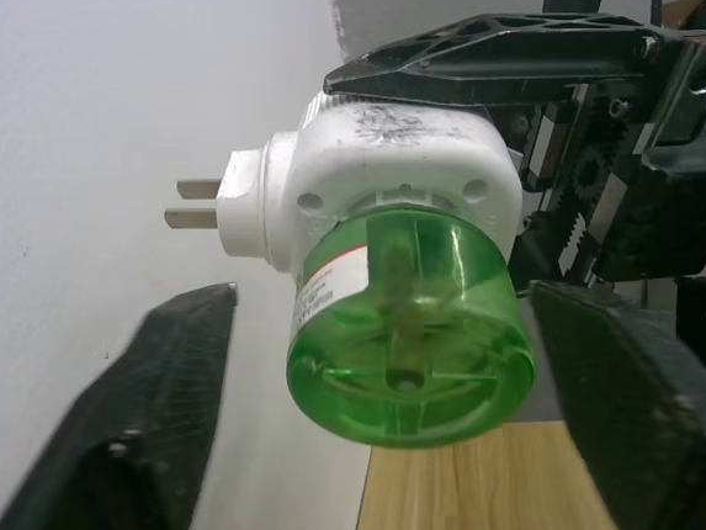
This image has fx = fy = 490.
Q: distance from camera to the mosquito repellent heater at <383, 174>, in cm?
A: 9.1 centimeters.
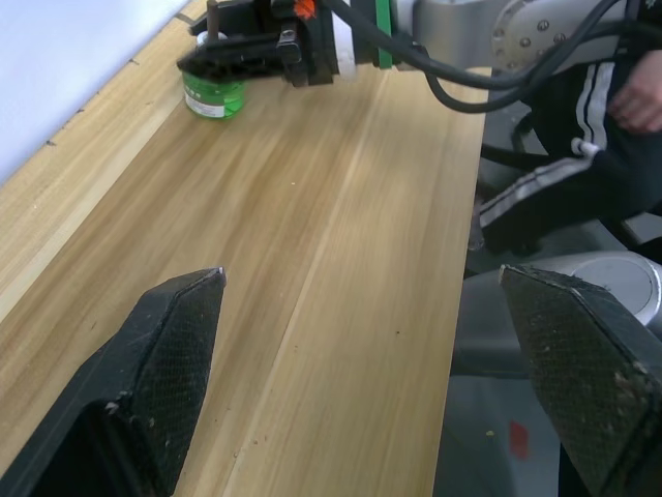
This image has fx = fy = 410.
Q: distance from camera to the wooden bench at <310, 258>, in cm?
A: 26.8 centimeters.
